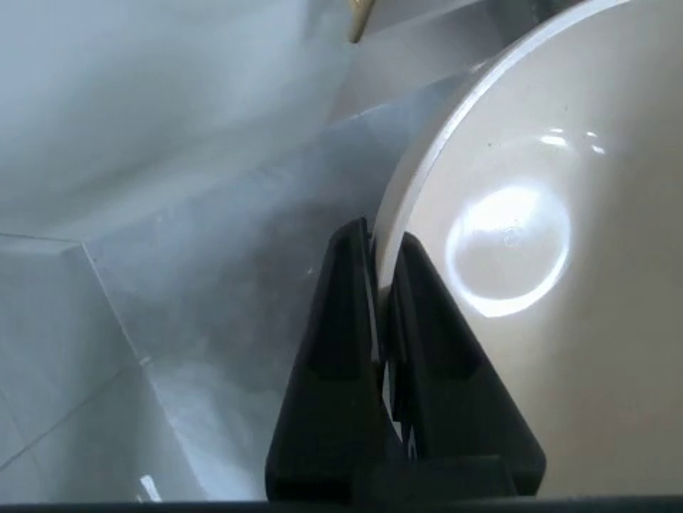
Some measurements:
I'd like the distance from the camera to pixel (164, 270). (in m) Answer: 0.781 metres.
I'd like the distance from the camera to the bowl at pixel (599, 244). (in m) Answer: 0.204 metres.
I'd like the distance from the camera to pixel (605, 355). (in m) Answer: 0.194 metres.
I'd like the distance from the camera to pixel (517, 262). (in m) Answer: 0.205 metres.
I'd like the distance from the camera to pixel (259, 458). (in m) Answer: 0.852 metres.
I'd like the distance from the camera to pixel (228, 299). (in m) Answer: 0.811 metres.
